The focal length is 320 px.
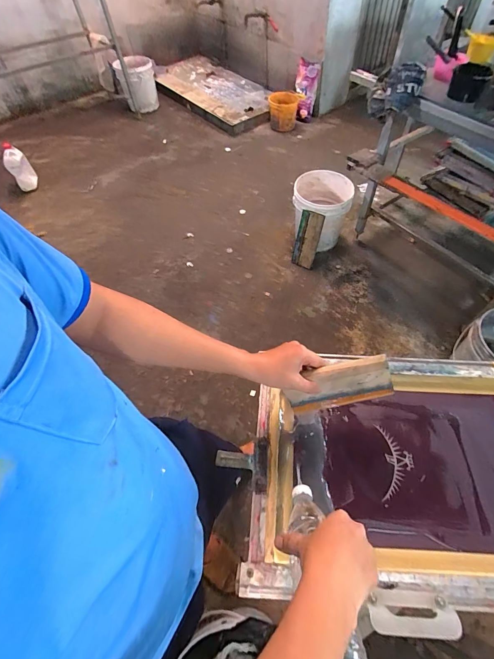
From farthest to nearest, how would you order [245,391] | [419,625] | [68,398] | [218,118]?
[218,118] → [245,391] → [419,625] → [68,398]

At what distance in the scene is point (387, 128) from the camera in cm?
126.4

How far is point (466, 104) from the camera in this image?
0.971 metres

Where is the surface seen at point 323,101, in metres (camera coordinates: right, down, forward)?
(0.595, -1.775, 2.315)

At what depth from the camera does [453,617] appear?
1.443ft

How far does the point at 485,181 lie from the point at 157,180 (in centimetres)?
194.9

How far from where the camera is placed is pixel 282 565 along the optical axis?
0.507 meters

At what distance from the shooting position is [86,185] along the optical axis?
2199 mm

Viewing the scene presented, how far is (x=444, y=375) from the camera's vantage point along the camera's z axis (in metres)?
0.640

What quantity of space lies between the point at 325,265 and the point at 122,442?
1.628 m

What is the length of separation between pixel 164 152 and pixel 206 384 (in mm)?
1893

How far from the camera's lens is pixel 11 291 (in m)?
0.243

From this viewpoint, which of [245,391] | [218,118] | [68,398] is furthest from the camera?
[218,118]

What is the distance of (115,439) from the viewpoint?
0.300m

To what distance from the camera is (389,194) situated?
1.975 meters

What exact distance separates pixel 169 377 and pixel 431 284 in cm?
135.8

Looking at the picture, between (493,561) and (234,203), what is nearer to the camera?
(493,561)

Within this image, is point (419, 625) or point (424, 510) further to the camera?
point (424, 510)

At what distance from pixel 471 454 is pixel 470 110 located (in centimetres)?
110.2

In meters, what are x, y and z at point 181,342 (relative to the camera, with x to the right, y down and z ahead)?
(-0.093, 0.016, 0.483)

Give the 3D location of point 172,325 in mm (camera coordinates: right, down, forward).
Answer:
(-106, -8, 477)

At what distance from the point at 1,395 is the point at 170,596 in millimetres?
283
